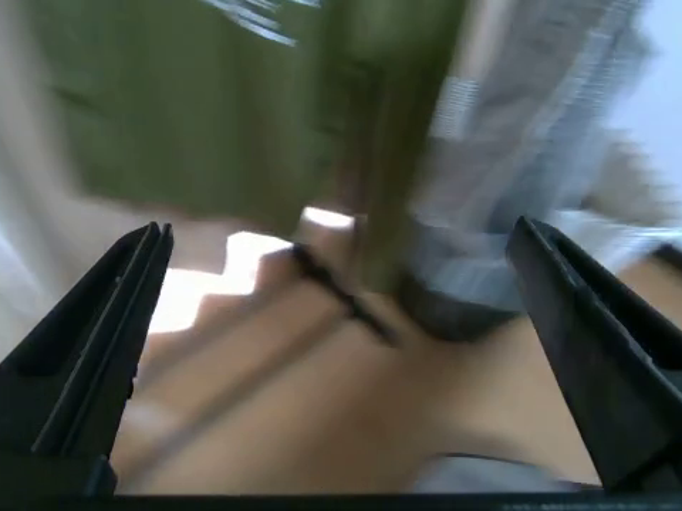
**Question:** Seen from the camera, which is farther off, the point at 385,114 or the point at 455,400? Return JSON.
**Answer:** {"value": "point at 455,400"}

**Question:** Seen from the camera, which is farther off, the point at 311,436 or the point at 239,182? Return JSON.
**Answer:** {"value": "point at 311,436"}

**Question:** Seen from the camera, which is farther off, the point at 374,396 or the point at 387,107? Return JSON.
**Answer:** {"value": "point at 374,396"}

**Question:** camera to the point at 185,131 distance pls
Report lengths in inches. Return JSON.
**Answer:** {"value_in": 21.7}

